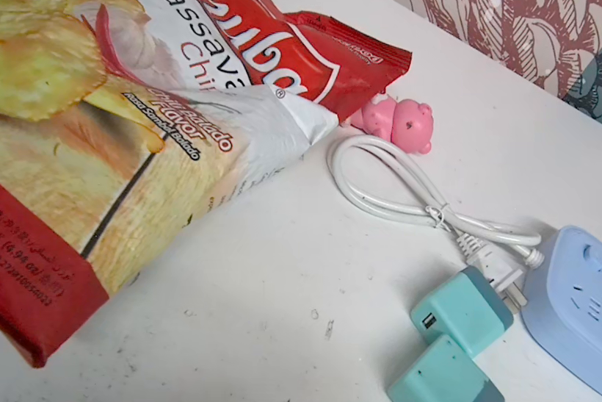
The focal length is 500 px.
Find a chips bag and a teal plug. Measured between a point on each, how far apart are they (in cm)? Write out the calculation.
Chips bag: pixel (23, 129), depth ~ 18.7 cm
Teal plug: pixel (464, 313), depth ~ 27.4 cm
Offset across the image ~ 19.9 cm
Depth offset = 27.4 - 18.7 = 8.7 cm
Straight-line distance = sqrt(offset across the image**2 + depth offset**2) = sqrt(19.9**2 + 8.7**2) = 21.7 cm
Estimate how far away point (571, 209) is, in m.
0.43
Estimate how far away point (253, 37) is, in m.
0.31
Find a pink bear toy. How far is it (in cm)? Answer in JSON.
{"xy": [395, 120], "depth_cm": 34.6}
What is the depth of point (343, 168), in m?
0.33
